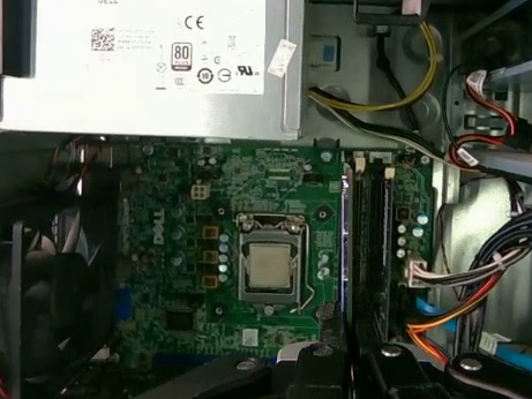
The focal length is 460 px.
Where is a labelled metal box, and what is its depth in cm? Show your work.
Position in the image: (155, 43)
Edges: (31, 37), (301, 46)
Span in the image = √((301 − 31)² + (46 − 37)²) = 270 px
Real span ≈ 11.6 cm
Distance = focal length × real span ÷ span in the image = 460 × 11.6 ÷ 270 = 19.8 cm
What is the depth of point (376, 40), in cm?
34.5
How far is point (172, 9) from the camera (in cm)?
19.3
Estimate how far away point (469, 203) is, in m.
0.351
